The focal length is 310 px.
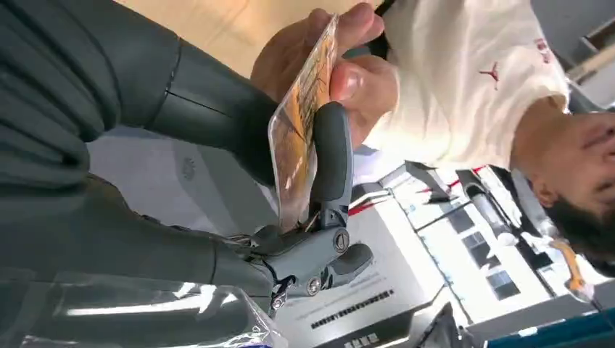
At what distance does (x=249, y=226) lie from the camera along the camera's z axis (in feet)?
3.495

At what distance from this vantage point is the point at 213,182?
1098mm

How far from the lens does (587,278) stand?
54.37 inches

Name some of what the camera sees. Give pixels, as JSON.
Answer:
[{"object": "orange card", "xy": [296, 142]}]

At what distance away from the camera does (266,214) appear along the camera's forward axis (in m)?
1.128

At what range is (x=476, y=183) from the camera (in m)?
1.636
